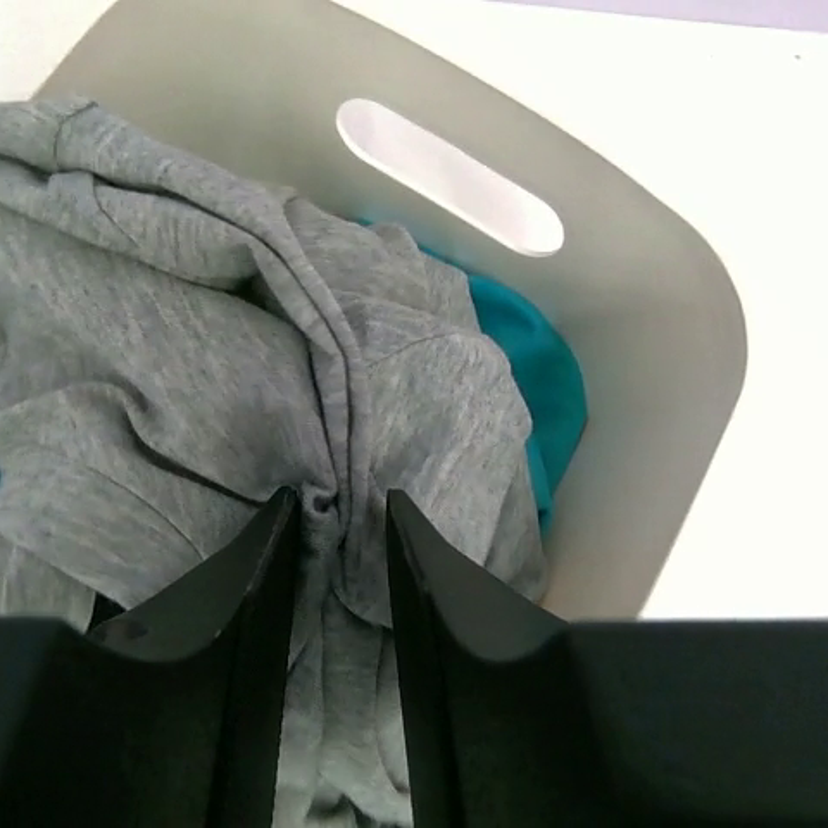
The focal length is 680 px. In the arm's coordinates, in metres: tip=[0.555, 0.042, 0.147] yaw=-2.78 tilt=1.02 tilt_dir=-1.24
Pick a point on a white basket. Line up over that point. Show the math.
White basket: at (658, 344)
Spot straight below the gripper: (342, 507)
Gap right in the picture ≈ 0.099 m
Gap up in the picture ≈ 0.052 m
Picture right, in the arm's axes = (cos(yaw), sin(yaw)) = (cos(-2.78), sin(-2.78)) = (-0.935, -0.354)
Picture up, in the arm's axes = (-sin(yaw), cos(yaw)) = (0.354, -0.935)
Move = gap right × picture right + gap up × picture up = 0.099 × (-0.935, -0.354) + 0.052 × (0.354, -0.935) = (-0.074, -0.084) m
New position = tip + move = (0.555, 0.042) + (-0.074, -0.084) = (0.481, -0.042) m
Length of the move = √((-0.074)² + (-0.084)²) = 0.112 m
Lined up to begin with (within 0.02 m)? 0.112 ≥ 0.02, so no
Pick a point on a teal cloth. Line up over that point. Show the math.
Teal cloth: at (530, 364)
Spot straight below the gripper: (342, 507)
Gap right in the picture ≈ 0.074 m
Gap up in the picture ≈ 0.057 m
Picture right, in the arm's axes = (cos(yaw), sin(yaw)) = (cos(-2.78), sin(-2.78)) = (-0.935, -0.354)
Picture up, in the arm's axes = (-sin(yaw), cos(yaw)) = (0.354, -0.935)
Move = gap right × picture right + gap up × picture up = 0.074 × (-0.935, -0.354) + 0.057 × (0.354, -0.935) = (-0.049, -0.079) m
New position = tip + move = (0.555, 0.042) + (-0.049, -0.079) = (0.506, -0.037) m
Length of the move = √((-0.049)² + (-0.079)²) = 0.093 m
Lined up to begin with (within 0.02 m)? 0.093 ≥ 0.02, so no
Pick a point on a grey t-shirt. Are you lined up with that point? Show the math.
Grey t-shirt: at (140, 344)
Spot straight below the gripper: (342, 507)
Gap right in the picture ≈ -0.044 m
Gap up in the picture ≈ 0.035 m
Picture right, in the arm's axes = (cos(yaw), sin(yaw)) = (cos(-2.78), sin(-2.78)) = (-0.935, -0.354)
Picture up, in the arm's axes = (-sin(yaw), cos(yaw)) = (0.354, -0.935)
Move = gap right × picture right + gap up × picture up = -0.044 × (-0.935, -0.354) + 0.035 × (0.354, -0.935) = (0.054, -0.017) m
New position = tip + move = (0.555, 0.042) + (0.054, -0.017) = (0.609, 0.025) m
Length of the move = √(0.054² + (-0.017)²) = 0.057 m
Lined up (within 0.02 m)? 0.057 ≥ 0.02, so no
